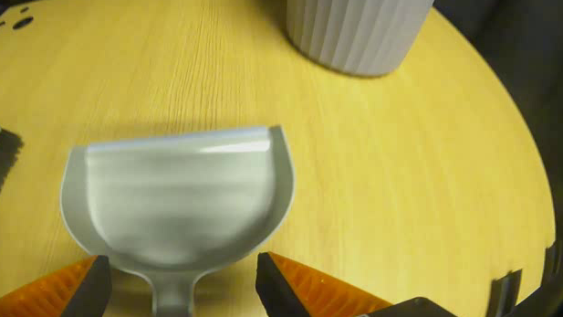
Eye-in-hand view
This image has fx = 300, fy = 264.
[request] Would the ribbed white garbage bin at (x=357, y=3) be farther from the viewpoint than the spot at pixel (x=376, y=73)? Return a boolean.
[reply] false
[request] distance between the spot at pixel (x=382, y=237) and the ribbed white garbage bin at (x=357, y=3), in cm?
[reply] 25 centimetres
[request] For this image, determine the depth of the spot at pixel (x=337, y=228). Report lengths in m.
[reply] 0.25 metres
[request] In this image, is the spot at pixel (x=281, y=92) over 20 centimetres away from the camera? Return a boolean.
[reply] true
